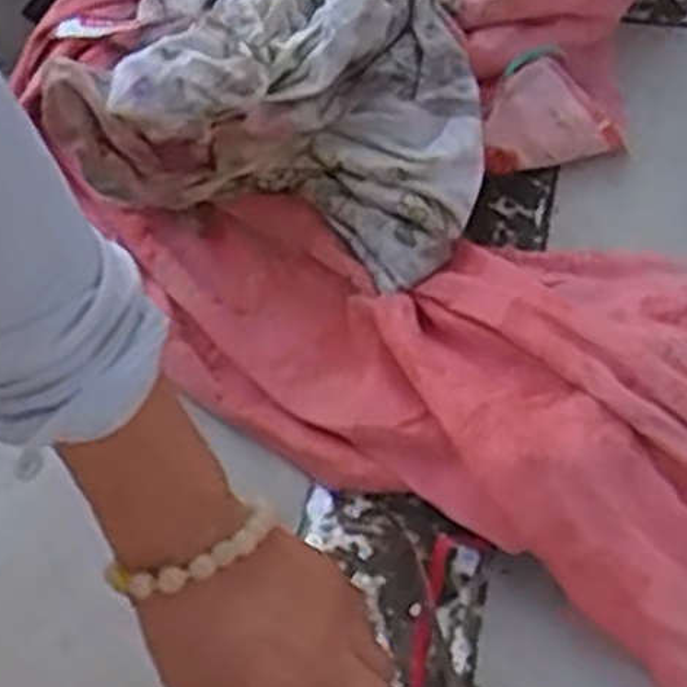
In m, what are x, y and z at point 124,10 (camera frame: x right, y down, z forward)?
(-0.139, -0.211, 0.705)

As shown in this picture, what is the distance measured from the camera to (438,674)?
1.848 feet

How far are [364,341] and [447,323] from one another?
0.047m

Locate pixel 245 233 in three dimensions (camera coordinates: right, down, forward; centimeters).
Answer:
(-5.9, -6.8, 68.7)

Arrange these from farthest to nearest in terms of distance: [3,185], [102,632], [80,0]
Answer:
1. [80,0]
2. [102,632]
3. [3,185]

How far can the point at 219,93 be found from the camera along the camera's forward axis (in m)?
0.566

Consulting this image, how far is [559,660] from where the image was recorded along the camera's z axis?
57.2 cm

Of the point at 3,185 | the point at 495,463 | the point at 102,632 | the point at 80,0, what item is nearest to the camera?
the point at 3,185

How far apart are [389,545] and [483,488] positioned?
7.6 cm

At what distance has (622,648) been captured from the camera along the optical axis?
1.850ft

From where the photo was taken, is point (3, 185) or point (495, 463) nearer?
point (3, 185)

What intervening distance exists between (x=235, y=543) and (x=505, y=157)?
1.106 feet

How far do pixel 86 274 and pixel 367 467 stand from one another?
0.249 metres

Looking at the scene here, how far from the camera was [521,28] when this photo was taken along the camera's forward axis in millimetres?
707

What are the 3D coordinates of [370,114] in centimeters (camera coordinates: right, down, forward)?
(1.5, -13.0, 62.5)

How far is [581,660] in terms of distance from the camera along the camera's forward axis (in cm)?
57.0

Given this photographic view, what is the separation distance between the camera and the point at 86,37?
2.224 feet

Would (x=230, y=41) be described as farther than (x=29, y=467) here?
No

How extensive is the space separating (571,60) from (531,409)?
27.9cm

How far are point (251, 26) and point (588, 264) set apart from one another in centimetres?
24.1

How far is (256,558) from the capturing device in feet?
1.512

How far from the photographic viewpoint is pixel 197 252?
68.2cm

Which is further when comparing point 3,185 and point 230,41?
point 230,41
